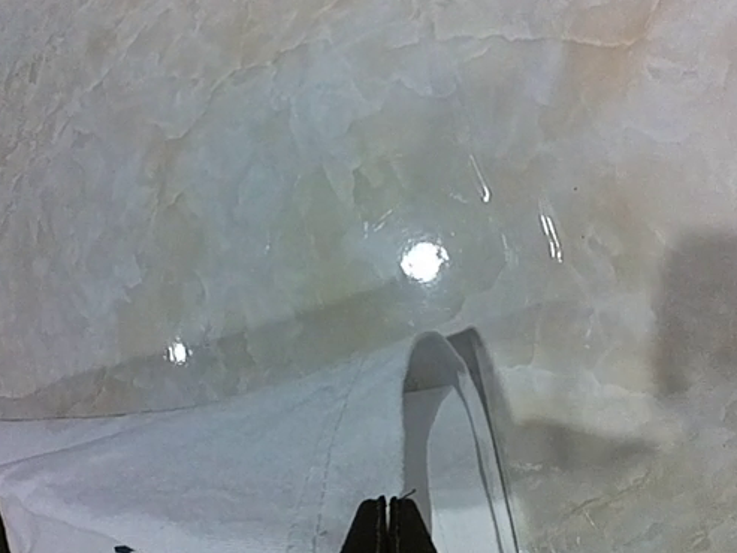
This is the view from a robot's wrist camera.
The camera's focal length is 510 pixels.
Q1. Which is more close to camera, the surface at (310, 271) or the surface at (21, 3)?
A1. The surface at (310, 271) is closest.

Q2. What depth would a depth sensor at the camera report for the surface at (585, 5)? No need to be exact.
A2. Its depth is about 156 millimetres.

Q3. What's the depth to the surface at (604, 381)? No need to be exact.
A3. It's about 154 millimetres away.

Q4. How far is the surface at (622, 156) away from the surface at (585, 5)? No need to be exact.
A4. My estimate is 59 millimetres.

Q5. Give me the direct distance from the surface at (21, 3) to the surface at (621, 375). No need to be exact.
A5. I get 443 millimetres.

